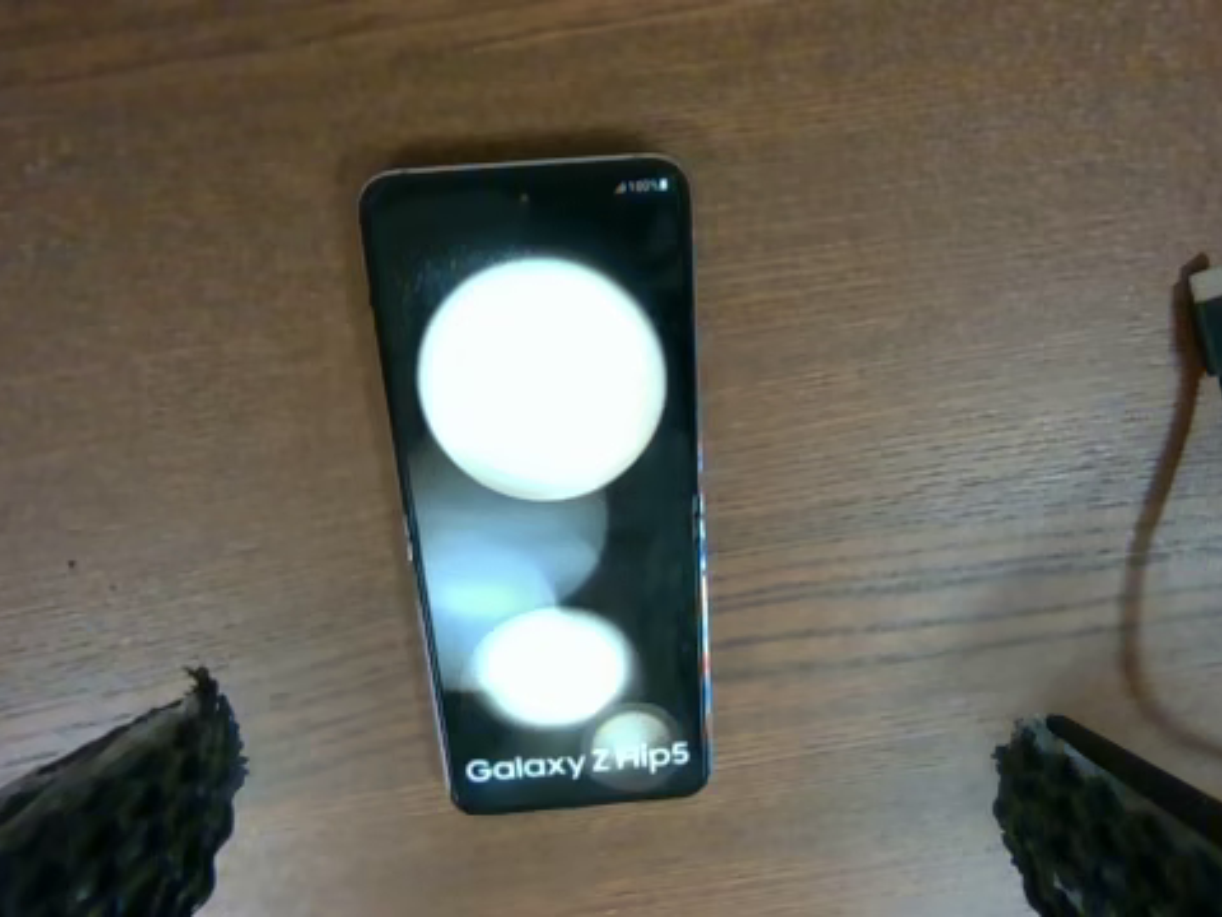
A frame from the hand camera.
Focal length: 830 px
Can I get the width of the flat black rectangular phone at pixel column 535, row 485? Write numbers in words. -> three inches
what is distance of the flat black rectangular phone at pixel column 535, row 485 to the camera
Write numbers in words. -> eight inches
